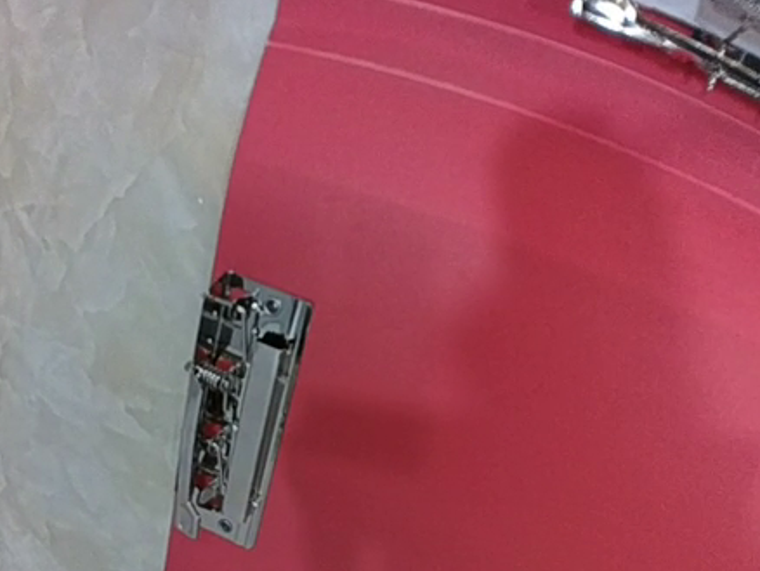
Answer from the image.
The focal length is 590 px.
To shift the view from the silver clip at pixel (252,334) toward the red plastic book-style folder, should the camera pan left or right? Right.
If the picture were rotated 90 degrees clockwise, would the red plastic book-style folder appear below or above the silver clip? Below.
